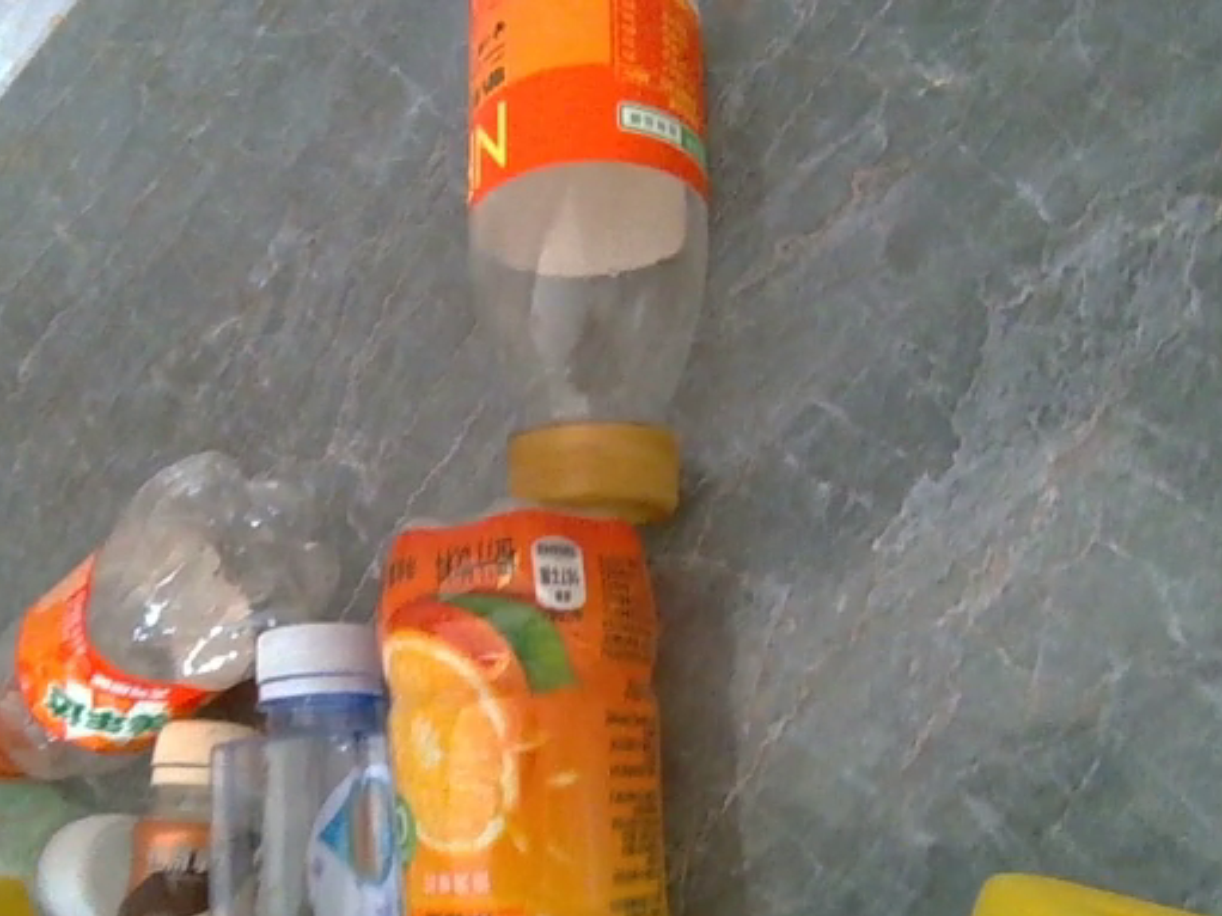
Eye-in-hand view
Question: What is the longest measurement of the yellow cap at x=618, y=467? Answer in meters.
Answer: 0.038m or so.

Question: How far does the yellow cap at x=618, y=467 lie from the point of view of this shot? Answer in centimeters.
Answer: Around 20.3cm.

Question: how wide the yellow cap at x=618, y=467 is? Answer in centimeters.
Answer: My estimate is 1.9cm.

